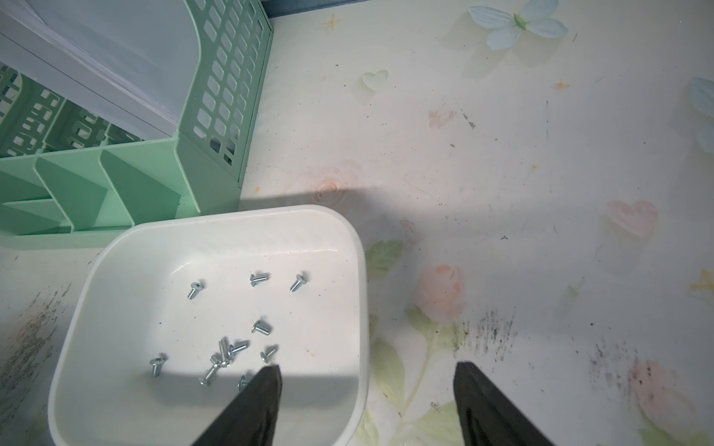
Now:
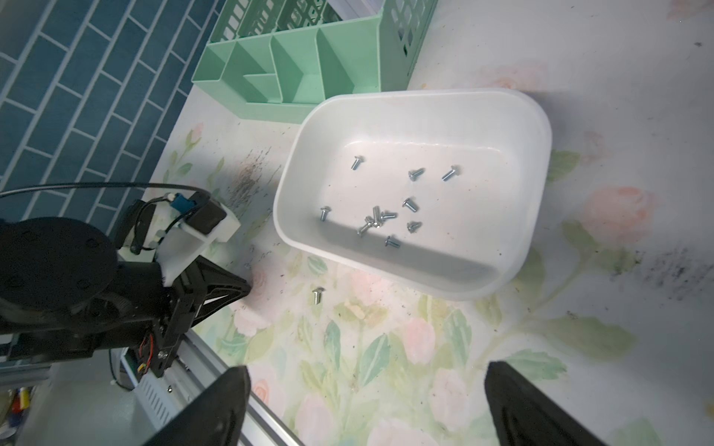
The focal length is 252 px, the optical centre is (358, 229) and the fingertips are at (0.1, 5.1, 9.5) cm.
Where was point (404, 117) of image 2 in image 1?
[231, 234]
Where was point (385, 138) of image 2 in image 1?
[222, 252]
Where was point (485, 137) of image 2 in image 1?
[321, 240]
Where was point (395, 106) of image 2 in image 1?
[214, 227]
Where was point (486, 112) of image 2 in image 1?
[309, 223]
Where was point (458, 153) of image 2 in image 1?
[302, 258]
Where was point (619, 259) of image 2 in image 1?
[454, 335]
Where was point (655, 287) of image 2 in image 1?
[484, 353]
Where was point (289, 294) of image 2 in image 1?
out of view
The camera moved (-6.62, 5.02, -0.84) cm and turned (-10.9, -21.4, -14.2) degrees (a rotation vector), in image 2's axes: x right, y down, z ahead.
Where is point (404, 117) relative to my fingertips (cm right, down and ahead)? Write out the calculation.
In image 1: (231, 234)
Lens distortion: small
Without the rotation = (231, 234) rotated by (10.9, 21.4, 14.2) degrees = (340, 170)
Parallax in x = 340 - 404 = -64 px
Pixels from centre = 340 - 358 = -18 px
Depth = (focal length * move right - pixels from centre * move ahead) / parallax = (252 * (-6.62) - (-18) * (-0.84)) / (-64) = (-1668.24 - 15.12) / (-64) = -1683.36 / (-64) = 26.3 cm
Right of the camera ≈ 4.8 cm
Down from the camera ≈ -11.0 cm
From the fingertips = (right, down, depth) - fingertips = (4.8, -11.0, 26.3) - (0.1, 5.1, 9.5) = (4.7, -16.1, 16.8) cm
If I closed now, would that point be between the fingertips? no
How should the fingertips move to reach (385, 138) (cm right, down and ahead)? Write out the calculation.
In image 1: (222, 252)
Lens distortion: small
Without the rotation = (222, 252) rotated by (10.9, 21.4, 14.2) degrees = (330, 184)
Parallax in x = 330 - 385 = -55 px
Pixels from centre = 330 - 358 = -28 px
Depth = (focal length * move right - pixels from centre * move ahead) / parallax = (252 * (-6.62) - (-28) * (-0.84)) / (-55) = (-1668.24 - 23.52) / (-55) = -1691.76 / (-55) = 30.8 cm
Right of the camera ≈ 3.2 cm
Down from the camera ≈ -10.5 cm
From the fingertips = (right, down, depth) - fingertips = (3.2, -10.5, 30.8) - (0.1, 5.1, 9.5) = (3.1, -15.6, 21.3) cm
If I closed now, would that point be between the fingertips? no
